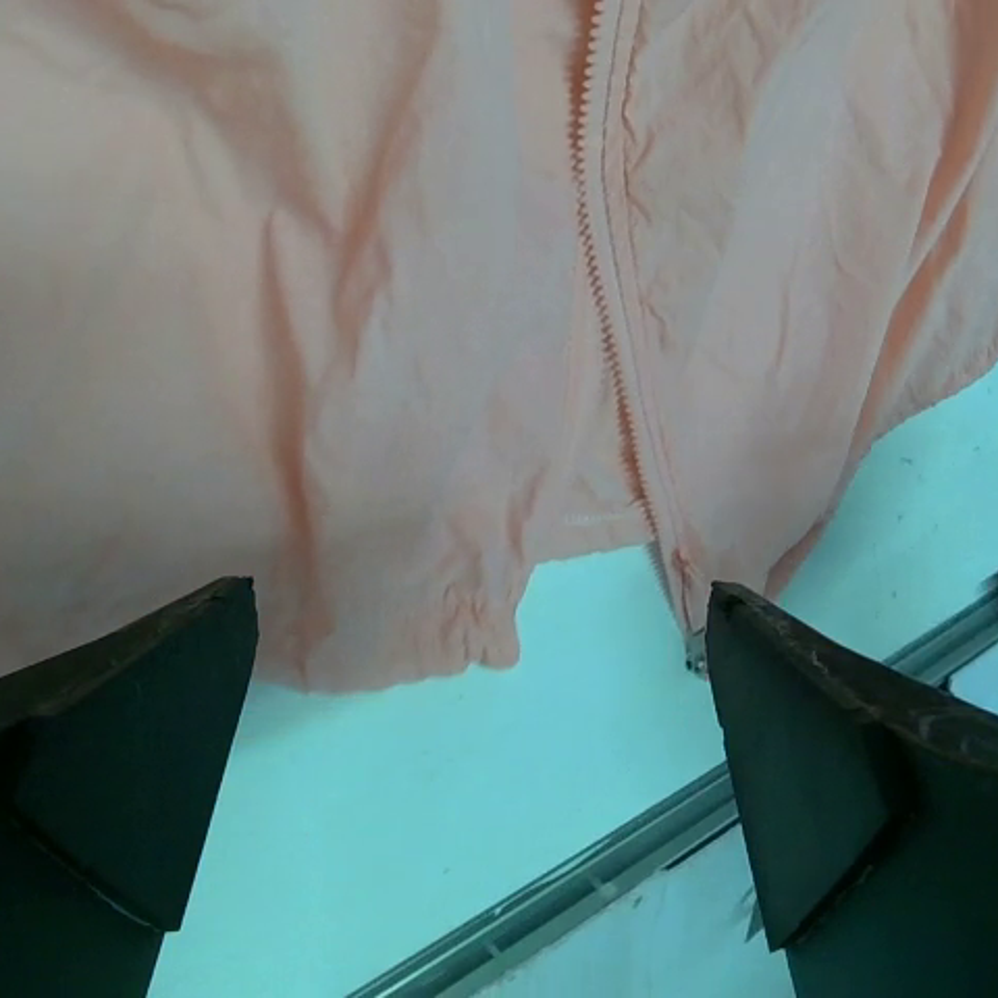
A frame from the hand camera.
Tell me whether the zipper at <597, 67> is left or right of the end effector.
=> Right
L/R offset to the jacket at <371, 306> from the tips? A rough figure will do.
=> Left by 3 cm
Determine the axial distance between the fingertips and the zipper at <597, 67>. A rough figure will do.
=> 18 cm
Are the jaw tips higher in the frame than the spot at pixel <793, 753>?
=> Yes
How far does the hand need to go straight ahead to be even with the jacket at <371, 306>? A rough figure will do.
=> 11 cm
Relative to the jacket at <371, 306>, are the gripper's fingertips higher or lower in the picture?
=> Lower
